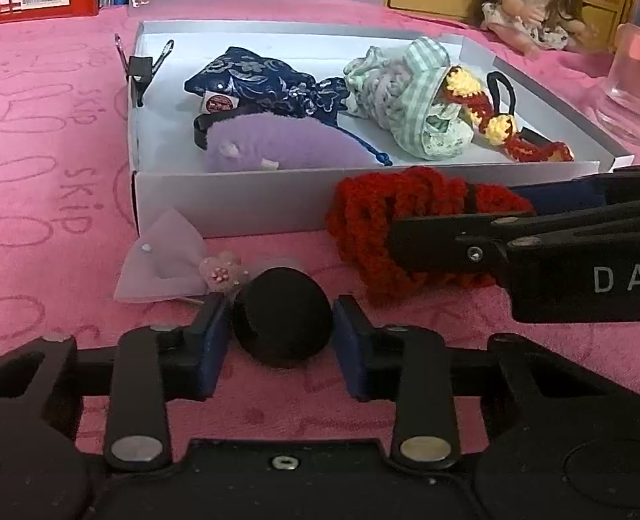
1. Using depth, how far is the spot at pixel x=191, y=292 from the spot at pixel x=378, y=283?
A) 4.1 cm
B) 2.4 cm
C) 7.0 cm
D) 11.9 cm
C)
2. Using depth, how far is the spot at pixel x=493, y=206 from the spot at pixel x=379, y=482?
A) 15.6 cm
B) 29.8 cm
A)
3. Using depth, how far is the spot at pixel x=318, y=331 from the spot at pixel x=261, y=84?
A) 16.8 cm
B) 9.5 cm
A)
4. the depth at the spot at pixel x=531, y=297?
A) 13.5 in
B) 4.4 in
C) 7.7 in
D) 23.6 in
B)
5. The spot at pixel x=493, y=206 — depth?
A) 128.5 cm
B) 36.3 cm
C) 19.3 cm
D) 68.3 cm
C)
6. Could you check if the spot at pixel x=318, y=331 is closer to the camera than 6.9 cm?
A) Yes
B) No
B)
